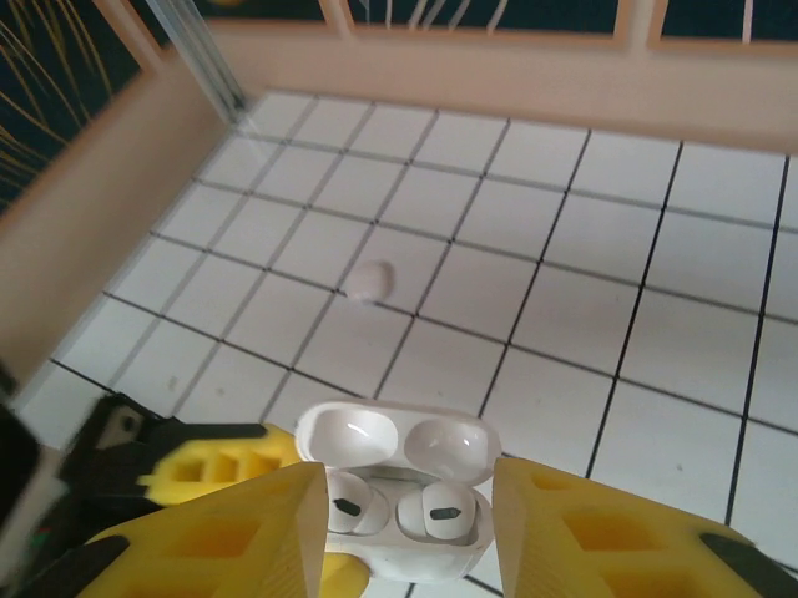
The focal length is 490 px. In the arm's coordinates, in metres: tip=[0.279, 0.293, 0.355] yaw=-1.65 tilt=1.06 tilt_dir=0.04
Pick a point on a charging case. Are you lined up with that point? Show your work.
Charging case: pixel (403, 447)
Where the gripper would land if lowered straight down: (447, 526)
Error right in the image ≈ -0.011 m
Error up in the image ≈ 0.020 m
Image right, in the arm's axes = (cos(yaw), sin(yaw)) = (cos(-1.65), sin(-1.65)) = (-0.079, -0.997)
Image up, in the arm's axes = (-sin(yaw), cos(yaw)) = (0.997, -0.079)
Move = error right * image right + error up * image up = -0.011 * (-0.079, -0.997) + 0.020 * (0.997, -0.079) = (0.021, 0.009) m
Target = tip + move = (0.279, 0.293) + (0.021, 0.009) = (0.300, 0.302) m
Distance to move = sqrt(0.021^2 + 0.009^2) = 0.023 m
Lined up (within 0.02 m)? 0.023 >= 0.02, so no
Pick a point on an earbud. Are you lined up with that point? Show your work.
Earbud: pixel (358, 507)
Where the gripper would land if lowered straight down: (447, 526)
Error right in the image ≈ -0.021 m
Error up in the image ≈ 0.004 m
Image right, in the arm's axes = (cos(yaw), sin(yaw)) = (cos(-1.65), sin(-1.65)) = (-0.079, -0.997)
Image up, in the arm's axes = (-sin(yaw), cos(yaw)) = (0.997, -0.079)
Move = error right * image right + error up * image up = -0.021 * (-0.079, -0.997) + 0.004 * (0.997, -0.079) = (0.006, 0.021) m
Target = tip + move = (0.279, 0.293) + (0.006, 0.021) = (0.285, 0.314) m
Distance to move = sqrt(0.006^2 + 0.021^2) = 0.022 m
Lined up (within 0.02 m)? 0.022 >= 0.02, so no
